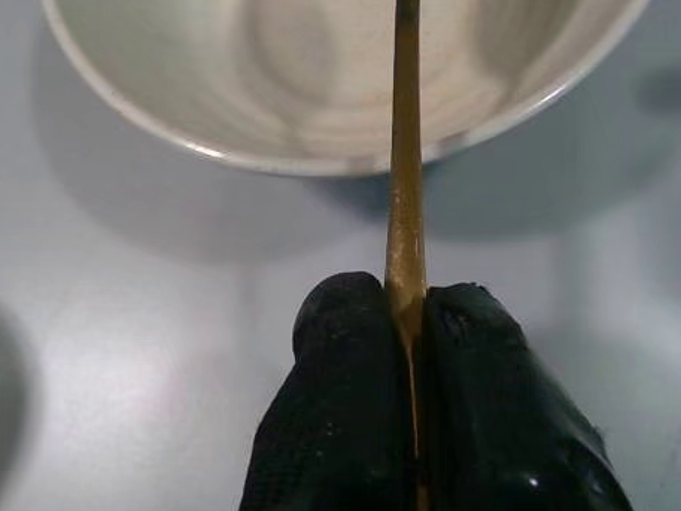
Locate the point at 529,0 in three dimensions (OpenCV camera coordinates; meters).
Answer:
(0.056, -0.076, 0.179)

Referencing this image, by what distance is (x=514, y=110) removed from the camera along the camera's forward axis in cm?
11.8

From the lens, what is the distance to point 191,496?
0.187 m

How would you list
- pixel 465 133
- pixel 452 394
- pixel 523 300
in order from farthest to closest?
pixel 523 300 > pixel 465 133 > pixel 452 394

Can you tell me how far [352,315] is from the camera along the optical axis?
0.259 ft

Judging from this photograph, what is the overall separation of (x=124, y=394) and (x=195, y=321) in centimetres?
3.3

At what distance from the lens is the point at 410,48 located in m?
0.109

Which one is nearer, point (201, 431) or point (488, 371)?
point (488, 371)

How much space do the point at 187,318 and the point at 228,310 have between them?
0.014 m

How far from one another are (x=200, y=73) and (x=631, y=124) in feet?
0.441

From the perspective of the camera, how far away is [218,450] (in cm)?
18.9

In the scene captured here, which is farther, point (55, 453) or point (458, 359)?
point (55, 453)

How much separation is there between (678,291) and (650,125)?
5.1 cm

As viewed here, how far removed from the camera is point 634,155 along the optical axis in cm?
18.2

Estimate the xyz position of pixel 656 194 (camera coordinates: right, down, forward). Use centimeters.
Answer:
(9.5, -1.8, 18.0)

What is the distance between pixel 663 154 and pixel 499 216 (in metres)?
0.054

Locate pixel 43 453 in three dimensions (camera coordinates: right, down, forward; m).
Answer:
(-0.095, 0.063, 0.195)

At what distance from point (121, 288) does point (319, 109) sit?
0.088 meters

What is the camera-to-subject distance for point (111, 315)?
20.3 cm

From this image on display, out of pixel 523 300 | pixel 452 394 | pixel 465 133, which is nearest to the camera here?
pixel 452 394

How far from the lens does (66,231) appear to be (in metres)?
0.211

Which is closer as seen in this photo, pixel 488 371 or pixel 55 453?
pixel 488 371

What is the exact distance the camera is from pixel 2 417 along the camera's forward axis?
7.87 inches
